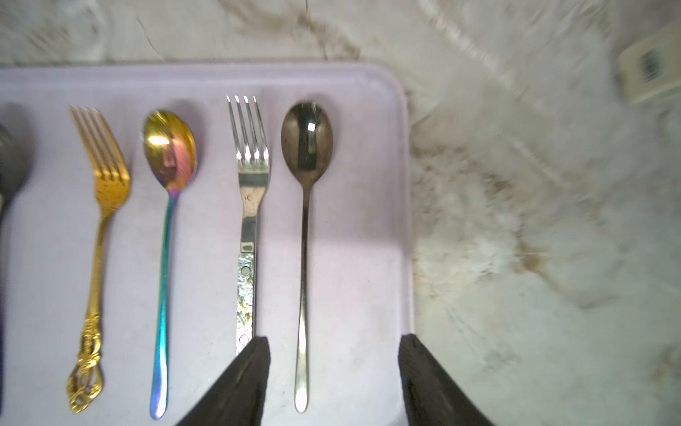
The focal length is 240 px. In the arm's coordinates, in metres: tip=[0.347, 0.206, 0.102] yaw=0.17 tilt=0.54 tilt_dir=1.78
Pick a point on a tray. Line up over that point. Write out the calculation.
Tray: pixel (360, 314)
Where the gripper would land: (339, 292)
Error right in the picture ≈ 0.016 m
Error up in the picture ≈ -0.015 m
Picture right, in the arm's axes = (cos(yaw), sin(yaw)) = (cos(0.17), sin(0.17)) = (0.986, 0.169)
Picture up, in the arm's axes = (-sin(yaw), cos(yaw)) = (-0.169, 0.986)
Move = error right × picture right + error up × picture up = 0.016 × (0.986, 0.169) + (-0.015) × (-0.169, 0.986) = (0.018, -0.012) m
New position = tip + move = (0.347, 0.206) + (0.018, -0.012) = (0.365, 0.194) m
Length of the move = √(0.018² + (-0.012)²) = 0.022 m
Lined up before moving (within 0.02 m)? 0.022 ≥ 0.02, so no
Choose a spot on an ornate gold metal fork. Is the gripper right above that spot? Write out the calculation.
Ornate gold metal fork: pixel (112, 178)
Where the gripper would land: (339, 292)
Error right in the picture ≈ -0.173 m
Error up in the picture ≈ 0.080 m
Picture right, in the arm's axes = (cos(yaw), sin(yaw)) = (cos(0.17), sin(0.17)) = (0.986, 0.169)
Picture up, in the arm's axes = (-sin(yaw), cos(yaw)) = (-0.169, 0.986)
Move = error right × picture right + error up × picture up = -0.173 × (0.986, 0.169) + 0.080 × (-0.169, 0.986) = (-0.184, 0.050) m
New position = tip + move = (0.347, 0.206) + (-0.184, 0.050) = (0.163, 0.256) m
Length of the move = √((-0.184)² + 0.050²) = 0.191 m
Lined up (within 0.02 m)? 0.191 ≥ 0.02, so no
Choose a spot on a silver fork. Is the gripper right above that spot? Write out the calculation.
Silver fork: pixel (252, 154)
Where the gripper would land: (339, 292)
Error right in the picture ≈ -0.069 m
Error up in the picture ≈ 0.099 m
Picture right, in the arm's axes = (cos(yaw), sin(yaw)) = (cos(0.17), sin(0.17)) = (0.986, 0.169)
Picture up, in the arm's axes = (-sin(yaw), cos(yaw)) = (-0.169, 0.986)
Move = error right × picture right + error up × picture up = -0.069 × (0.986, 0.169) + 0.099 × (-0.169, 0.986) = (-0.085, 0.086) m
New position = tip + move = (0.347, 0.206) + (-0.085, 0.086) = (0.262, 0.292) m
Length of the move = √((-0.085)² + 0.086²) = 0.121 m
Lined up (within 0.02 m)? 0.121 ≥ 0.02, so no
